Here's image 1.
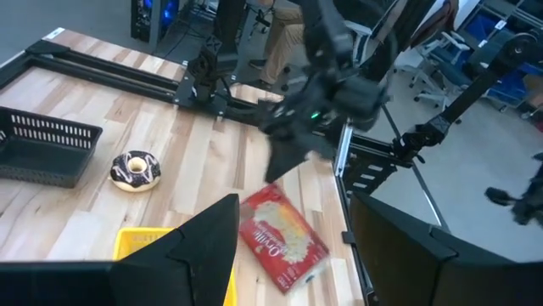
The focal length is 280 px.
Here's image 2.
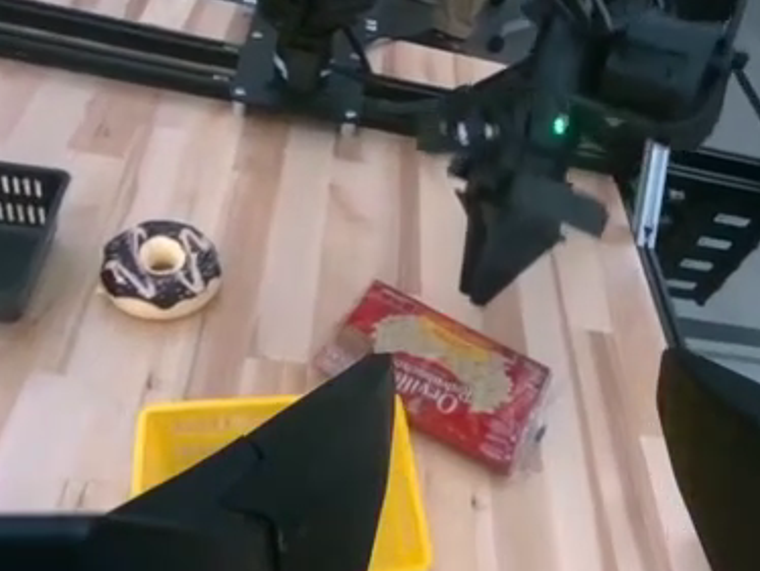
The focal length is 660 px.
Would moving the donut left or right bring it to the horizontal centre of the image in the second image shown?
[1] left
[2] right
2
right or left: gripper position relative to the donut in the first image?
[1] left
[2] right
2
